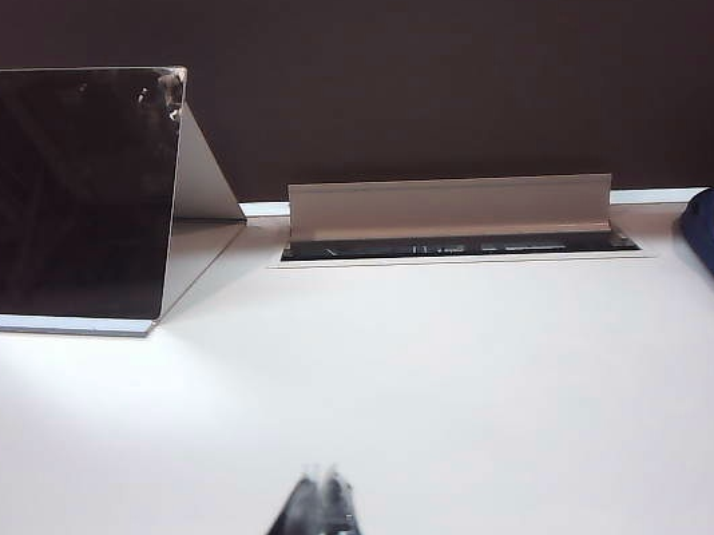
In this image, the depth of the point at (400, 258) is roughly 62.2cm.
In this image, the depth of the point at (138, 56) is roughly 65.9cm.
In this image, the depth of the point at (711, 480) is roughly 33.0cm.
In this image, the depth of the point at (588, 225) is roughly 68.2cm.
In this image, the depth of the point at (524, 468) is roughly 34.5cm.
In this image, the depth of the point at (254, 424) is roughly 39.2cm.
